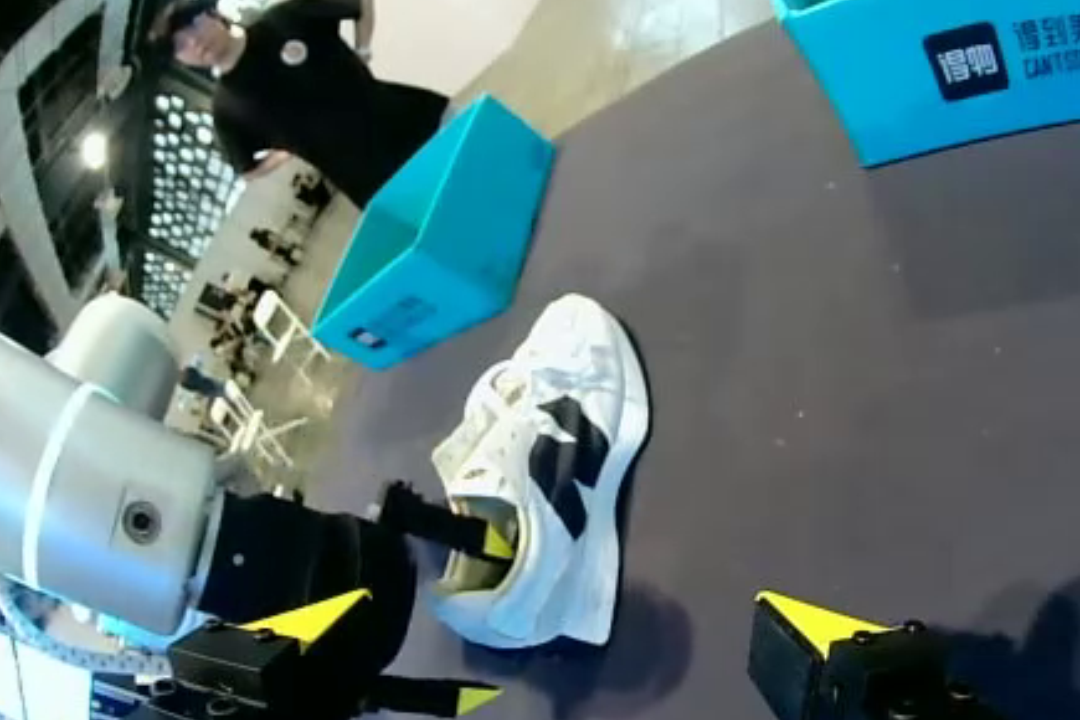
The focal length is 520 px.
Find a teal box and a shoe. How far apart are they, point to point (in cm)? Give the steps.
Teal box: at (435, 259), depth ≈ 54.0 cm
Shoe: at (549, 435), depth ≈ 34.7 cm
Offset in the image plane ≈ 22.4 cm
Depth offset = 54.0 − 34.7 = 19.3 cm
Total distance = √(offset in the image plane² + depth offset²) = √(22.4² + 19.3²) = 29.6 cm
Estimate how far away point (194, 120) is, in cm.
508.3
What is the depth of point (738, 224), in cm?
39.7
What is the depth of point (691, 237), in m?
0.43
